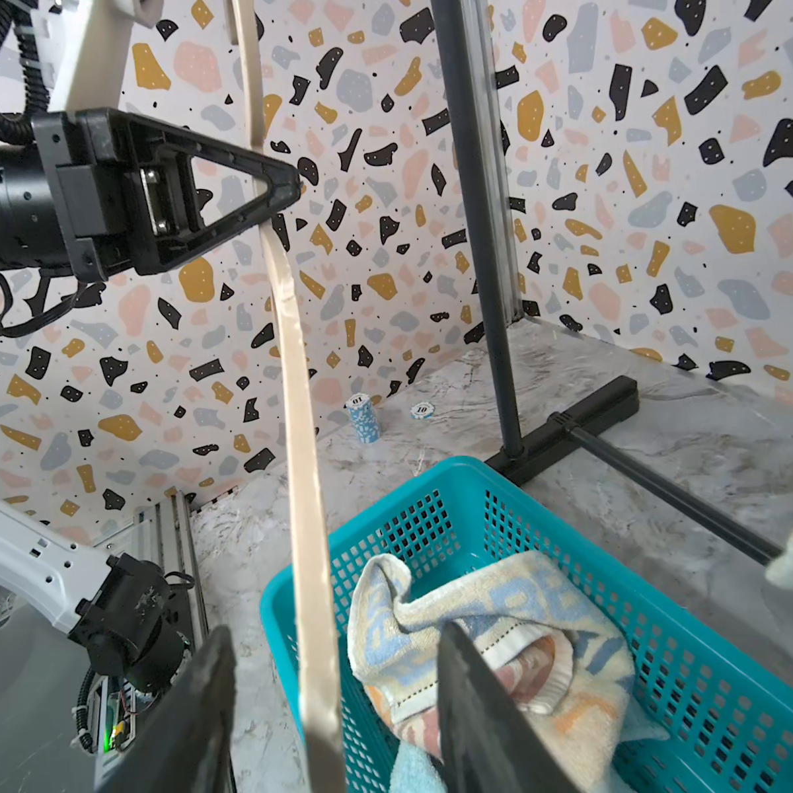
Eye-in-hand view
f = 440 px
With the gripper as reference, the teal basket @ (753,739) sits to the right.
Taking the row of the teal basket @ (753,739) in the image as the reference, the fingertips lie above it.
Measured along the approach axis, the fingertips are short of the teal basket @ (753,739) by 3.8 inches.
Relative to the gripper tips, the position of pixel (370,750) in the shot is lower.
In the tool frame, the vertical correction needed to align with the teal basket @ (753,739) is 8.3 inches down.
